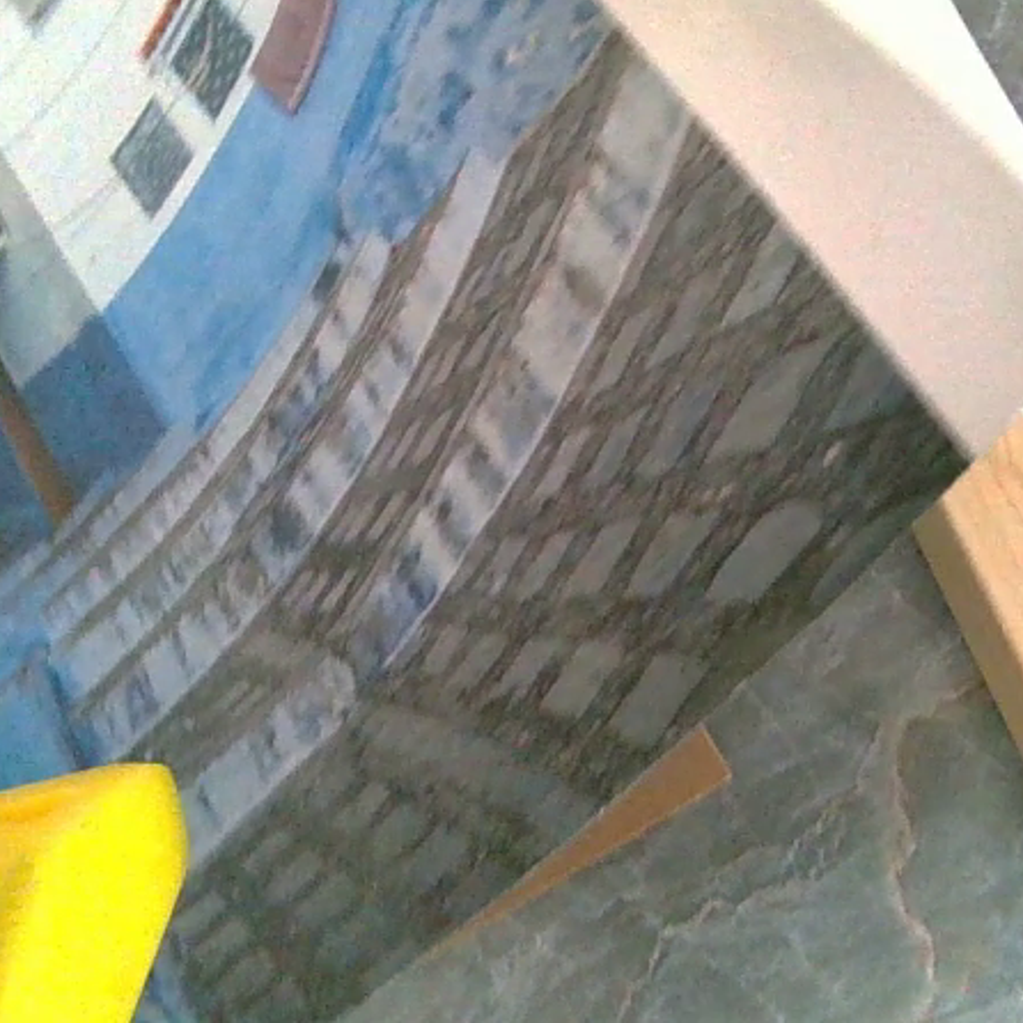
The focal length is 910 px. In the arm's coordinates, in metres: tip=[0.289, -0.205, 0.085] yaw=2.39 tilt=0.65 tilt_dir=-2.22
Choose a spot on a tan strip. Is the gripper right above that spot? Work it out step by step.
Tan strip: pixel (691, 769)
Going straight down, the gripper lands at: (641, 742)
Offset right in the image: about 0.008 m
Offset up in the image: about -0.005 m
Image right, in the arm's axes = (cos(yaw), sin(yaw)) = (cos(2.39), sin(2.39)) = (-0.731, 0.683)
Image up, in the arm's axes = (-sin(yaw), cos(yaw)) = (-0.683, -0.731)
Move = offset right * image right + offset up * image up = 0.008 * (-0.731, 0.683) + (-0.005) * (-0.683, -0.731) = (-0.002, 0.009) m
New position = tip + move = (0.289, -0.205) + (-0.002, 0.009) = (0.287, -0.196) m
Length of the move = sqrt((-0.002)^2 + 0.009^2) = 0.009 m
Lined up (within 0.02 m)? 0.009 < 0.02, so yes
